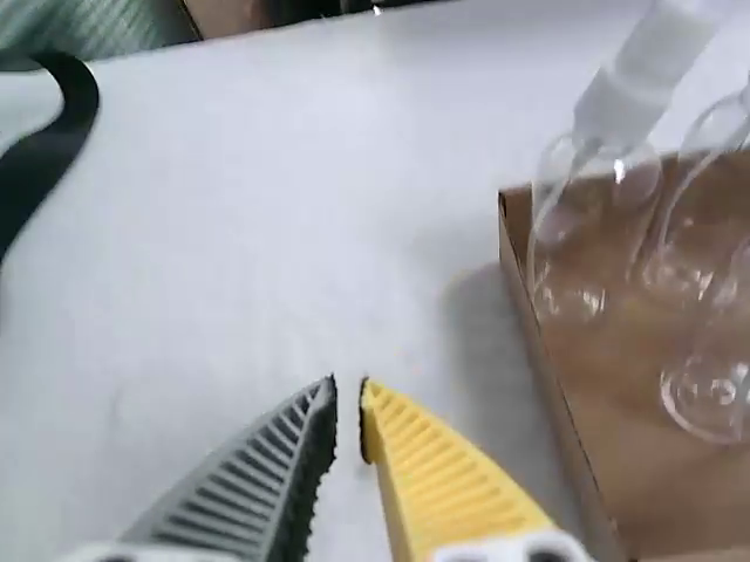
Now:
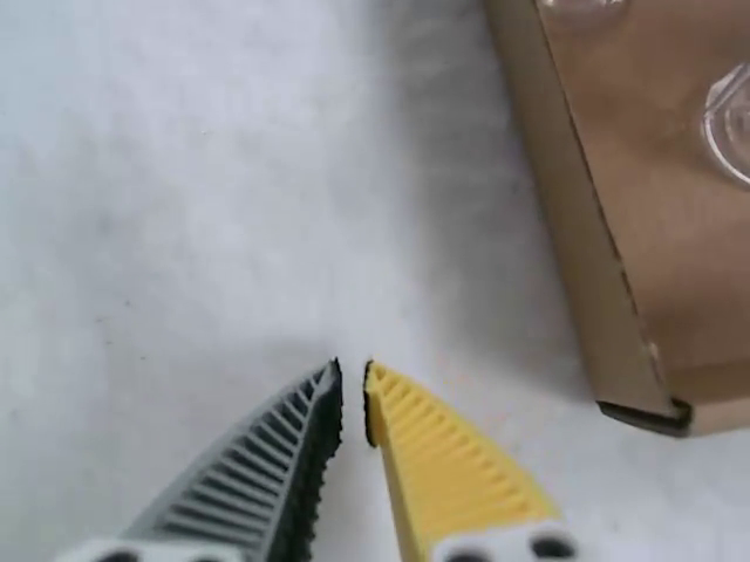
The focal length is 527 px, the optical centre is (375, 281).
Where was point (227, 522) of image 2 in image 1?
on the gripper
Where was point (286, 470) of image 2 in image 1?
on the gripper
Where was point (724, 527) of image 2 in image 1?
out of view
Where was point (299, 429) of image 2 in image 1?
on the gripper
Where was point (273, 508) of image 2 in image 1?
on the gripper
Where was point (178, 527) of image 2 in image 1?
on the gripper
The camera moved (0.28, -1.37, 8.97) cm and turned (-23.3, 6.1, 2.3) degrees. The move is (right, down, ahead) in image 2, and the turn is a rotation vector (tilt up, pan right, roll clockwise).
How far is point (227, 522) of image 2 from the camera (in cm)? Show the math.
In image 1: it moves with the camera, so can't triangulate
Depth by eye: about 8.7 cm
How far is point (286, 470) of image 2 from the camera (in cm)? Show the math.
In image 1: it moves with the camera, so can't triangulate
Depth by eye: about 9.9 cm
